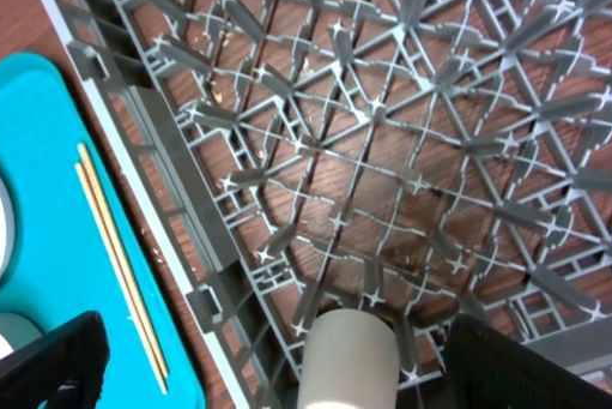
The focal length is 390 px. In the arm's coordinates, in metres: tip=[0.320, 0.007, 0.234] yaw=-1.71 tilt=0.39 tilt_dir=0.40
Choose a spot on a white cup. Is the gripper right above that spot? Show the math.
White cup: at (351, 361)
Spot straight below the gripper: (334, 207)
Gap right in the image ≈ 0.018 m
Gap up in the image ≈ -0.093 m
Image right, in the arm's axes = (cos(yaw), sin(yaw)) = (cos(-1.71), sin(-1.71)) = (-0.139, -0.990)
Image up, in the arm's axes = (-sin(yaw), cos(yaw)) = (0.990, -0.139)
Move = gap right × image right + gap up × image up = 0.018 × (-0.139, -0.990) + (-0.093) × (0.990, -0.139) = (-0.095, -0.005) m
Goal = tip + move = (0.320, 0.007) + (-0.095, -0.005) = (0.225, 0.002) m
Length of the move = √((-0.095)² + (-0.005)²) = 0.095 m
Lined up (within 0.02 m)? 0.095 ≥ 0.02, so no
